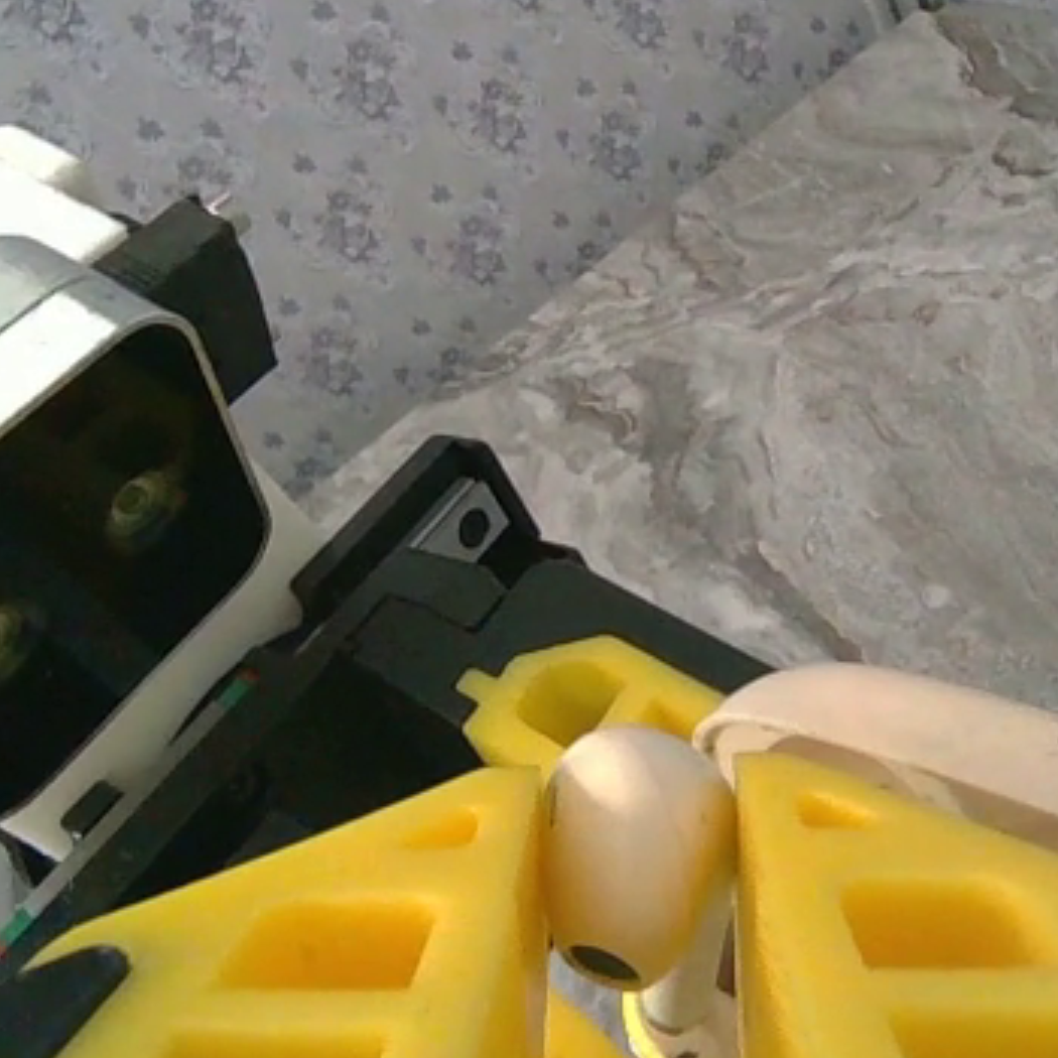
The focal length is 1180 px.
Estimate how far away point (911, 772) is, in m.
0.098
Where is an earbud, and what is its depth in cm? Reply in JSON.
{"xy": [639, 838], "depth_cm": 8.2}
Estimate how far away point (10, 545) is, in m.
0.102
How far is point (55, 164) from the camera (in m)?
0.134
